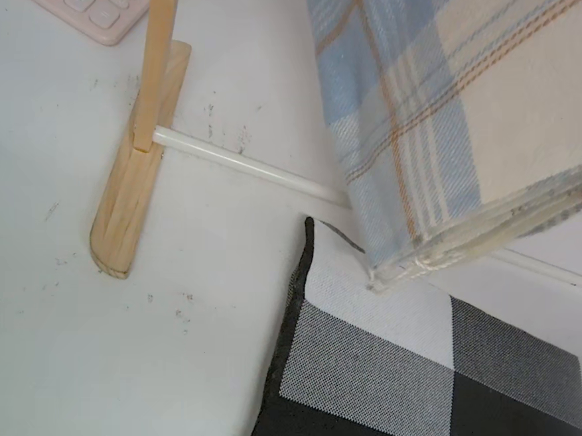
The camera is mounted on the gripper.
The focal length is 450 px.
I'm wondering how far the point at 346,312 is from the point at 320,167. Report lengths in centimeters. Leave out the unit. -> 14.5
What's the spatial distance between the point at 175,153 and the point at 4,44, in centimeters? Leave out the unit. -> 14.0
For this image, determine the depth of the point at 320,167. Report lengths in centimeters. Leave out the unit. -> 44.7
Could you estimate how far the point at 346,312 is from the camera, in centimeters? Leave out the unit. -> 36.7
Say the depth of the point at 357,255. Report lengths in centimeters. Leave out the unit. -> 40.1
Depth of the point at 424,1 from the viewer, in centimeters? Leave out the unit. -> 29.5
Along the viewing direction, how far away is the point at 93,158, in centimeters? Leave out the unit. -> 36.6
